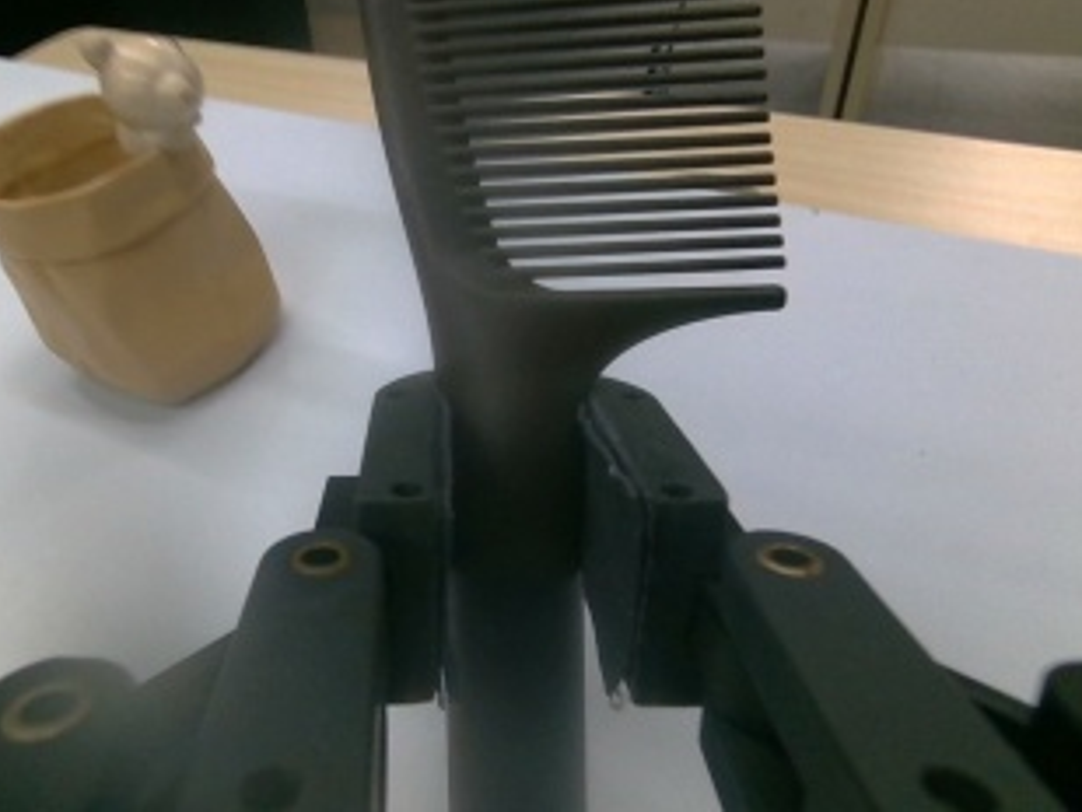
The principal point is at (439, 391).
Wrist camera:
[request] Give the 3D coordinates of the comb relative to the camera origin, in cm, with the axis convention x right, y down, z forward.
[reply] (1.4, -3.2, 8.0)
[request] Report x, y, z in cm for the tan bag-shaped cup, relative to the camera, with axes x right, y down, z forward.
[reply] (-8.9, -4.5, 20.7)
